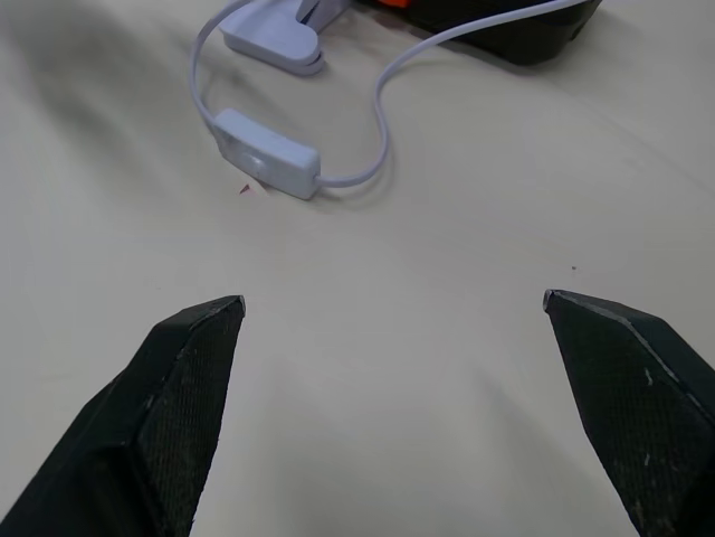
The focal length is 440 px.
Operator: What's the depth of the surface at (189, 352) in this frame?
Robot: 71 millimetres
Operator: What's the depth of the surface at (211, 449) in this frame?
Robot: 82 millimetres
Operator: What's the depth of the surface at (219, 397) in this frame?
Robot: 87 millimetres
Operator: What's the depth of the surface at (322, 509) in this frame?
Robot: 111 millimetres
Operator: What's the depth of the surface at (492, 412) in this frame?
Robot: 141 millimetres
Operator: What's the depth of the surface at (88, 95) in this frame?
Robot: 250 millimetres
